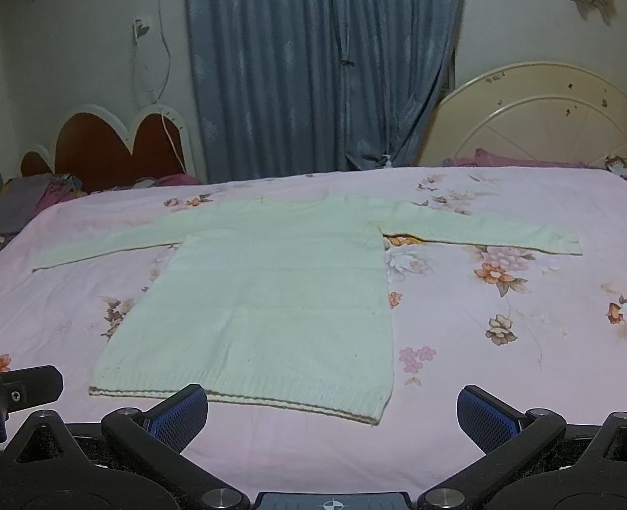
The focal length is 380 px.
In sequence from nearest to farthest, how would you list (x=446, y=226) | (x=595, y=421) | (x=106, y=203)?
(x=595, y=421), (x=446, y=226), (x=106, y=203)

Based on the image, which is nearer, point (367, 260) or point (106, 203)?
point (367, 260)

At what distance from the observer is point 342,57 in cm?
167.0

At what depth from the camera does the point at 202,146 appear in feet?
6.393

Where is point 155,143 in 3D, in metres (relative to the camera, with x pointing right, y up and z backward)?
(-0.887, 0.639, -1.936)

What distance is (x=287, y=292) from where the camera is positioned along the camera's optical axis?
19.75 inches

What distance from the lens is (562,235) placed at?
0.577 m

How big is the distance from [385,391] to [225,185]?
2.415ft

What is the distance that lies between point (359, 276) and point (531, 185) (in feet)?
1.895

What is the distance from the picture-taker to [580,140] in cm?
170.8

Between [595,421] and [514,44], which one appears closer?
[595,421]

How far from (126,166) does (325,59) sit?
1249 mm

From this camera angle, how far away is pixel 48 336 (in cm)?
45.6

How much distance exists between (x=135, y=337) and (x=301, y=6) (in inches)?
69.26

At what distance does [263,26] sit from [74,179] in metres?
1.381

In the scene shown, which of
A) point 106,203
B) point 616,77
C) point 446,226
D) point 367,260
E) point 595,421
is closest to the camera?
point 595,421

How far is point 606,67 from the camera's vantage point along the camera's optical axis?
4.897 ft

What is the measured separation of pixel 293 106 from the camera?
1.835 metres

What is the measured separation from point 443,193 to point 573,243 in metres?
0.308

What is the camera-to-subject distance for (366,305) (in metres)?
0.460

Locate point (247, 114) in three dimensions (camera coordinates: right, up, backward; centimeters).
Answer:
(-34.4, 72.8, -184.5)

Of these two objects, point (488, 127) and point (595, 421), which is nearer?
point (595, 421)

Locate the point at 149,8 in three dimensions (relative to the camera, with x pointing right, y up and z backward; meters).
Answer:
(-0.917, 1.391, -1.634)
